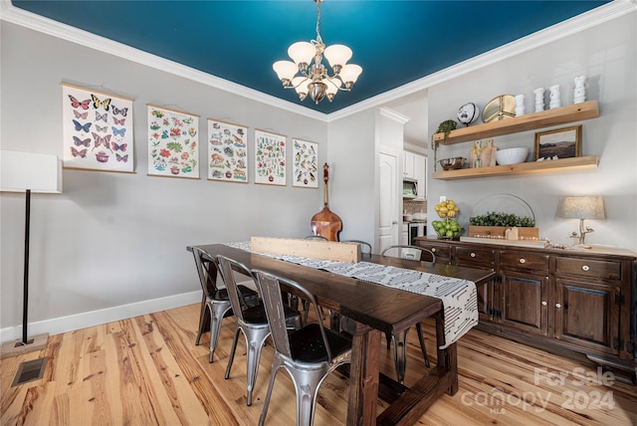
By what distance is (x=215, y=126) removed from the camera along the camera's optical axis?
129 inches

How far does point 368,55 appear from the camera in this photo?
109 inches

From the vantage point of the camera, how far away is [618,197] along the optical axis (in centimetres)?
207

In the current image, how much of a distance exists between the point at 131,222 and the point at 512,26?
4.11 metres

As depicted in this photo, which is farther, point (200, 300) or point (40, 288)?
point (200, 300)

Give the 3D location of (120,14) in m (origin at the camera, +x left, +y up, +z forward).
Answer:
(1.66, 1.67, 2.19)

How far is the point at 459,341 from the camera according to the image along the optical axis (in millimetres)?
2295

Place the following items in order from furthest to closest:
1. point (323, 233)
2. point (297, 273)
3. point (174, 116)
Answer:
point (323, 233) → point (174, 116) → point (297, 273)

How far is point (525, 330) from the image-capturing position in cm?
215

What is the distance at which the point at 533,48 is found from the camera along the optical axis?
8.10 ft

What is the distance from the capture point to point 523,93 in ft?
8.32

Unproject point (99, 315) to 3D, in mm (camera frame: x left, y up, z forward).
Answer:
(2153, -1001, 2555)

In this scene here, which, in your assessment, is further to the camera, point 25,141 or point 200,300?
point 200,300

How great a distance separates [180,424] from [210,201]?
235 centimetres

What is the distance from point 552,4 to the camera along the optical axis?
207cm

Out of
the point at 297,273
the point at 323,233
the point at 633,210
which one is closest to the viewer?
the point at 297,273

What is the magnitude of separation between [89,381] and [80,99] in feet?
7.90

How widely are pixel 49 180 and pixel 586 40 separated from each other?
4.59 meters

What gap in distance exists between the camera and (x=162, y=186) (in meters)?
2.92

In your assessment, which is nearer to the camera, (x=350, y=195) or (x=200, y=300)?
(x=200, y=300)

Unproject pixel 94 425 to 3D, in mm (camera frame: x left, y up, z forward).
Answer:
(1187, -1124, 1378)

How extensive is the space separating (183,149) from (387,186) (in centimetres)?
304

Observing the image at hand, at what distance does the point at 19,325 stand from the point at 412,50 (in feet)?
14.5
